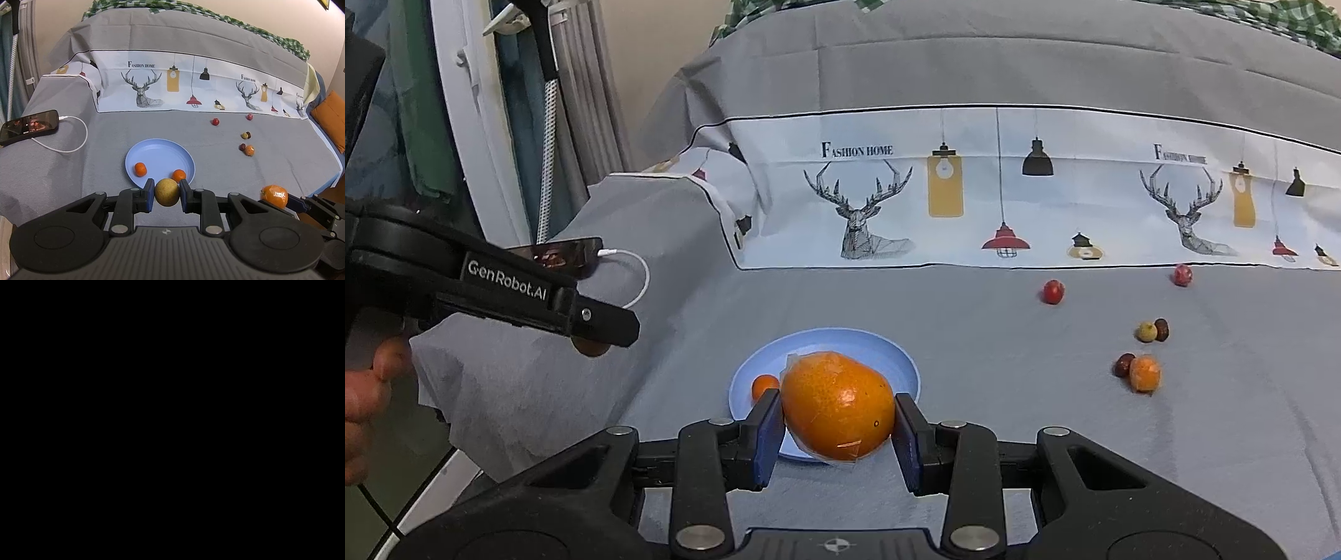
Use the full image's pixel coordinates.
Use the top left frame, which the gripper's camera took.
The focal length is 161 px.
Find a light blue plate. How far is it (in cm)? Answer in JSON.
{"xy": [159, 150], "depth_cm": 49.5}
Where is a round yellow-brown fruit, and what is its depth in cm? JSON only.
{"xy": [167, 192], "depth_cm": 12.6}
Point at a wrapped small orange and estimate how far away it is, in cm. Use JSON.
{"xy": [249, 150], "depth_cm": 54.3}
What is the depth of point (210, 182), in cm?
44.9
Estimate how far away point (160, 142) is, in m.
0.508
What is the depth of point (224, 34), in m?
0.646
